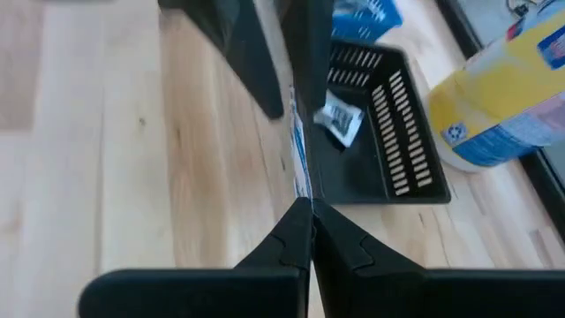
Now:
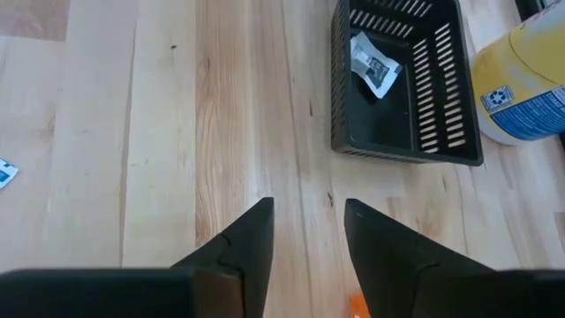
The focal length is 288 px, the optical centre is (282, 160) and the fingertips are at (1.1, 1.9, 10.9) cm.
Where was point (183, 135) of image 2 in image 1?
[158, 209]
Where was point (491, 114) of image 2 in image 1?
[453, 147]
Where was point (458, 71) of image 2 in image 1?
[415, 114]
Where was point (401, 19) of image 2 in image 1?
[357, 70]
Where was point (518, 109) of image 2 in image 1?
[475, 142]
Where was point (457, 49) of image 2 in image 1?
[410, 93]
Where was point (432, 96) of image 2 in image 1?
[396, 139]
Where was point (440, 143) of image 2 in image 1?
[410, 183]
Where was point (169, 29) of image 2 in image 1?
[137, 100]
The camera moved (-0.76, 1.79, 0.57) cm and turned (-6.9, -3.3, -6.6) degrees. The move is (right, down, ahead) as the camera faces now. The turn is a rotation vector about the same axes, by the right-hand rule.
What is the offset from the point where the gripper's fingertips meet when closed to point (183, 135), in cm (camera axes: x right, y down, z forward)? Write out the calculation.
Same point in image 1: (158, 209)
Lens distortion: small
With the camera's turn undone = (158, 209) rotated by (6.9, 3.3, 6.6) degrees = (176, 160)
Disparity in y = 160 - 135 = 25 px
Pixels from centre = 160 - 160 = 0 px
Depth = (focal length * move down - pixels from centre * move ahead) / disparity = (288 * 1.79 - 0 * 0.57) / 25 = (515.52 - 0) / 25 = 515.52 / 25 = 20.6 cm
Right of the camera = (x - centre x) * depth / focal length = (183 - 282) * 20.6 / 288 = -7.1 cm
Down from the camera = (y - centre y) * depth / focal length = (135 - 160) * 20.6 / 288 = -1.8 cm
Offset = (right, down, depth) - fingertips = (-7.1, -1.8, 20.6) - (1.1, 1.9, 10.9) = (-8.2, -3.7, 9.7) cm
Would the fingertips close on that exact spot? no
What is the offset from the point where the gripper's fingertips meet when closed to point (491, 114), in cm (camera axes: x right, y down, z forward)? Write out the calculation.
Same point in image 1: (453, 147)
Lens distortion: small, but the point shifts too little to triangulate reliably
Estimated depth: about 27.0 cm
Right of the camera: about 19.8 cm
Down from the camera: about -4.4 cm
Offset = (right, down, depth) - fingertips = (19.8, -4.4, 27.0) - (1.1, 1.9, 10.9) = (18.7, -6.3, 16.1) cm
Would the fingertips close on that exact spot? no
